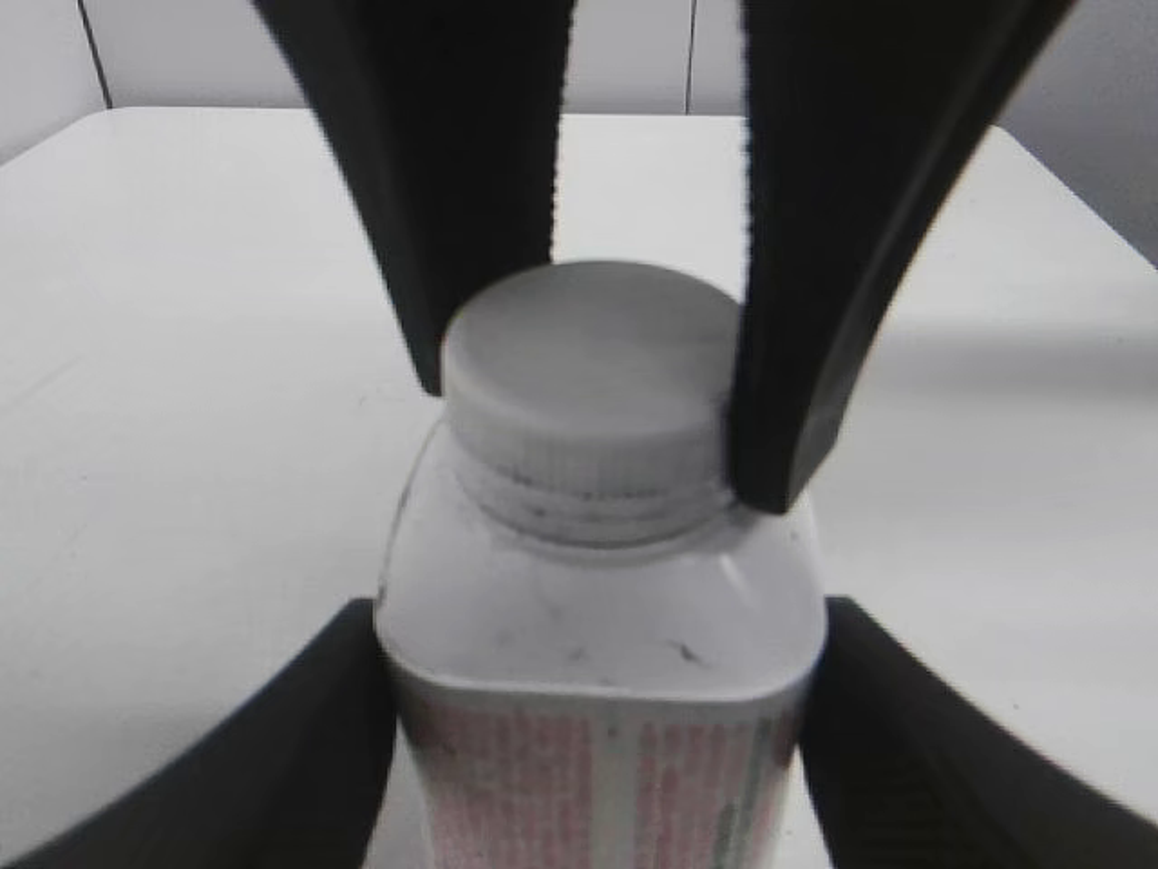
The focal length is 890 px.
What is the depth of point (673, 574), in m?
0.10
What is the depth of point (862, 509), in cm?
26.5
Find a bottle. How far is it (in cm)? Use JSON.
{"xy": [601, 632], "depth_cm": 9.6}
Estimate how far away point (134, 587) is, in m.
0.24
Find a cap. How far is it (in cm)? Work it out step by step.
Pixel: (588, 370)
Edges: (445, 396), (724, 408)
Size in the image = sqrt((724 - 445)**2 + (408 - 396)**2) = 279 px
Actual size ~ 2.9 cm
Distance from the camera = focal length * actual size / size in the image = 890 * 2.9 / 279 = 9.3 cm
